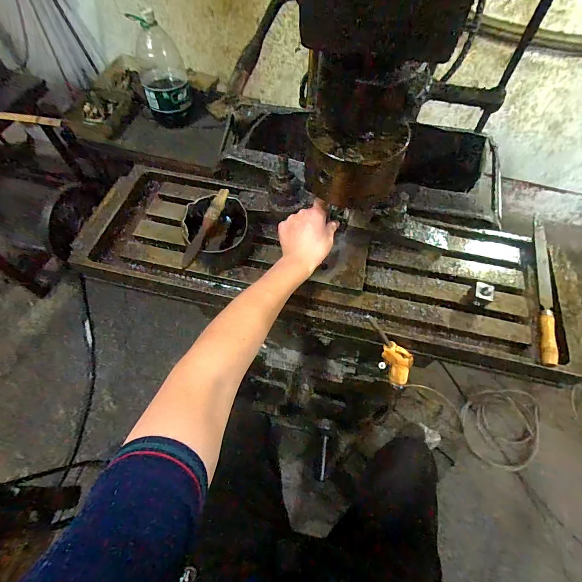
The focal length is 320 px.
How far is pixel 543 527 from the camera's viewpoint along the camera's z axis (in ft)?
3.514

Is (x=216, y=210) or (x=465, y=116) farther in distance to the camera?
(x=465, y=116)

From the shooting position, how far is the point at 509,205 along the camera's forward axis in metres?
1.817

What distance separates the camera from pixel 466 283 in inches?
20.49

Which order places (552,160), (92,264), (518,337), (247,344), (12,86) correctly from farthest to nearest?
(552,160) > (12,86) > (92,264) > (518,337) > (247,344)

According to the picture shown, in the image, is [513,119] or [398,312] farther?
[513,119]

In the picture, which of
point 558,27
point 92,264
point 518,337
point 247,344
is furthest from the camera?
point 558,27

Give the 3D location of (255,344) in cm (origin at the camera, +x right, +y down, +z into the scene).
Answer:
(-4.0, 6.0, 36.6)

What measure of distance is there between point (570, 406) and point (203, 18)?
2.198 meters

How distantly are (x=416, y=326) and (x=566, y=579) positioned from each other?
1.175 meters

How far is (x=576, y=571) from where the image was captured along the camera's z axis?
1008mm

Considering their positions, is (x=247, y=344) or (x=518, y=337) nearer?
(x=247, y=344)

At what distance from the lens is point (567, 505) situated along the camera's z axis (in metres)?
1.193

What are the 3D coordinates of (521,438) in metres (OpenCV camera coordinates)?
(0.851, 0.544, 1.198)

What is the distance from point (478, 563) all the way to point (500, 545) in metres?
0.096

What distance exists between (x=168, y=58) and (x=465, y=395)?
1765 millimetres

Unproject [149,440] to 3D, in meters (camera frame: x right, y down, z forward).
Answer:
(-0.104, 0.109, 0.237)

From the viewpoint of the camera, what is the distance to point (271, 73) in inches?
63.22

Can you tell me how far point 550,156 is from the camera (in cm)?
149.9

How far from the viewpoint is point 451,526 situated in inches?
43.03

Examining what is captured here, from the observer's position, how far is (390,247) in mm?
558

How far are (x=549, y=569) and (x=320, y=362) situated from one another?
1126 mm

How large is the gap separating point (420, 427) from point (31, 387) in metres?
0.985
